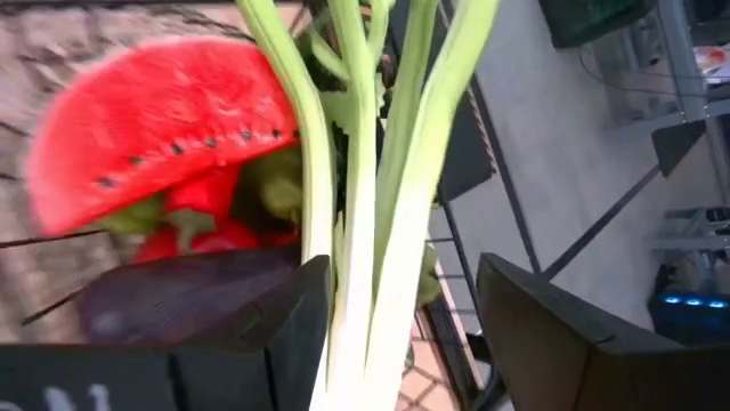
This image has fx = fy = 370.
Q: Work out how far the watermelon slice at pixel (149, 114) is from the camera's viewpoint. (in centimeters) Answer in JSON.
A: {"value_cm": 17.2}
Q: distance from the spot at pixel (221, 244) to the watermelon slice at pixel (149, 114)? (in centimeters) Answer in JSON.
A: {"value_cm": 7.3}
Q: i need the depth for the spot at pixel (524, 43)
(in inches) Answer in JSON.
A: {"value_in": 79.7}
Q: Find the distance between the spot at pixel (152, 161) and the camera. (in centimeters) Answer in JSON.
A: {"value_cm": 17.3}
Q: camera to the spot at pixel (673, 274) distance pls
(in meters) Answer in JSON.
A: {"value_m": 2.613}
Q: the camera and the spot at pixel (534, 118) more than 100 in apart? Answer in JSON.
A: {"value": false}
